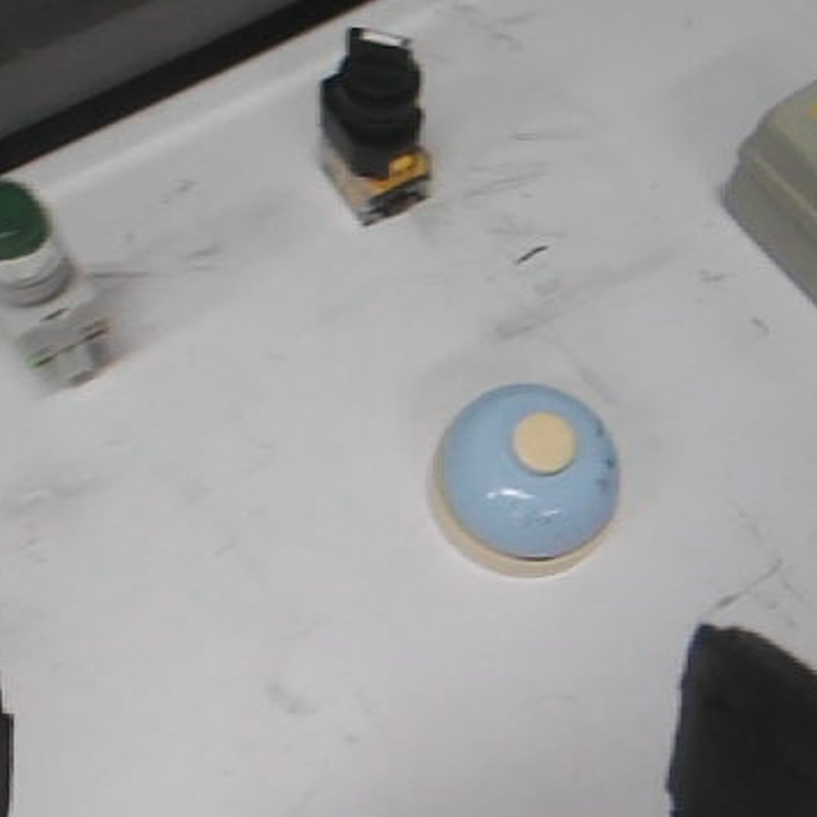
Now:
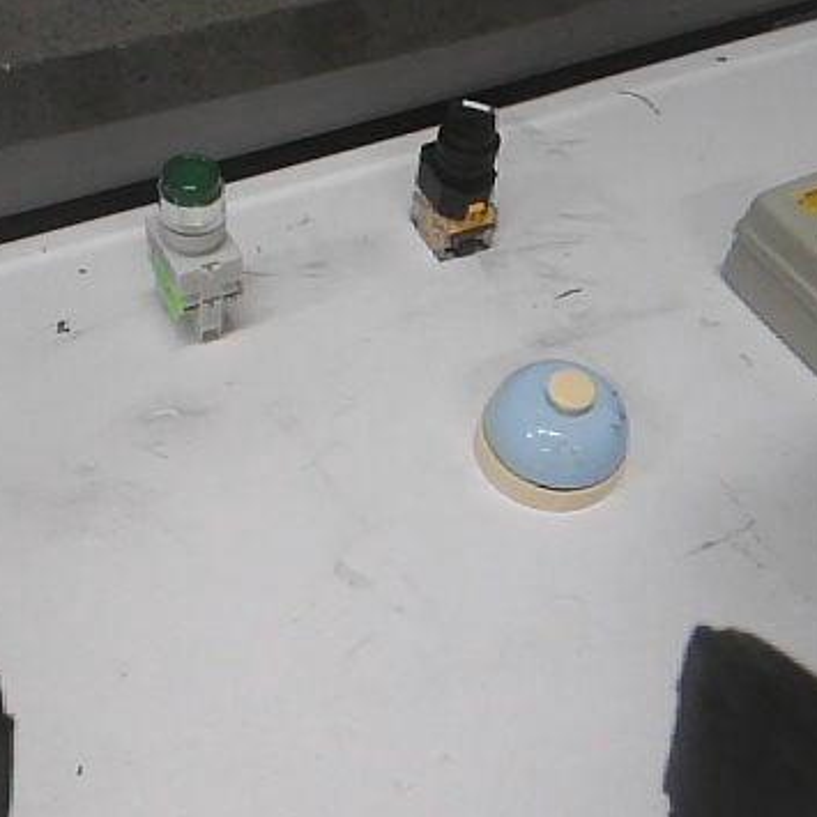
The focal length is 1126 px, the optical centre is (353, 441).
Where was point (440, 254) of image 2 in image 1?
[364, 216]
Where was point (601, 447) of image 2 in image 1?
[586, 510]
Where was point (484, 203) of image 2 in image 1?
[411, 155]
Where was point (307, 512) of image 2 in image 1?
[223, 622]
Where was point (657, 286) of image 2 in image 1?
[642, 228]
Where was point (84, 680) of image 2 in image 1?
out of view
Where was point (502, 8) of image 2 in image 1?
out of view
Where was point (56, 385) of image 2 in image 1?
out of view
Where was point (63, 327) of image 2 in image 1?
out of view
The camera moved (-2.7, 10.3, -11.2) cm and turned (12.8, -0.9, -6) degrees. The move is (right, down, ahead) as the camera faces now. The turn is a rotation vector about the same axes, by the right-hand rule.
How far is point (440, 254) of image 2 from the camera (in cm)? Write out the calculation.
Match in image 1: (364, 216)
Lens distortion: small
Without the rotation = (364, 216) rotated by (-12.8, 0.9, 6) degrees = (391, 473)
Shift in y = 473 - 254 = 219 px
Pixels from centre = 473 - 441 = 32 px
Depth = (focal length * move down - pixels from centre * move ahead) / shift = (1126 * 10.3 - 32 * (-11.2)) / 219 = (11597.8 - (-358.4)) / 219 = 11956.2 / 219 = 54.6 cm
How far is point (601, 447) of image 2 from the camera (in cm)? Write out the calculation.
Match in image 1: (586, 510)
Lens distortion: small
Without the rotation = (586, 510) rotated by (-12.8, 0.9, 6) degrees = (592, 797)
Shift in y = 797 - 447 = 350 px
Pixels from centre = 797 - 441 = 356 px
Depth = (focal length * move down - pixels from centre * move ahead) / shift = (1126 * 10.3 - 356 * (-11.2)) / 350 = (11597.8 - (-3987.2)) / 350 = 15585 / 350 = 44.5 cm
